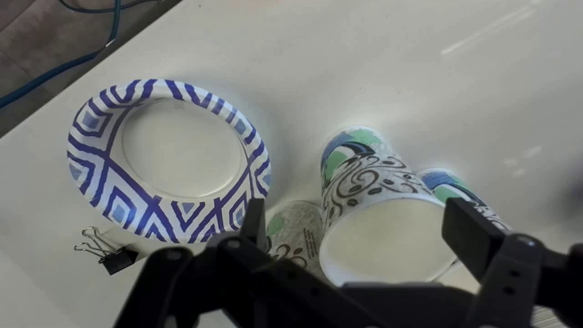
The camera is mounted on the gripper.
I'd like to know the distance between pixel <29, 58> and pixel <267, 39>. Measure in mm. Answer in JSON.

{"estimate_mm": 1177}

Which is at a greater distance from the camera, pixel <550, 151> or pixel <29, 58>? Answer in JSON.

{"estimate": "pixel <29, 58>"}

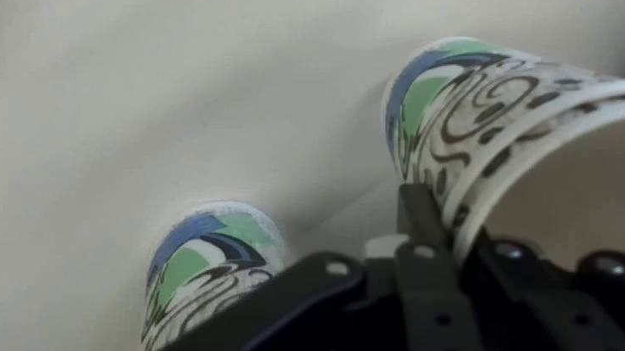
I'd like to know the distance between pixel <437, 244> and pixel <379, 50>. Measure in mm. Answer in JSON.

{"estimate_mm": 143}

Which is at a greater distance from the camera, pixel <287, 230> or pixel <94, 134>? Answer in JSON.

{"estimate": "pixel <287, 230>"}

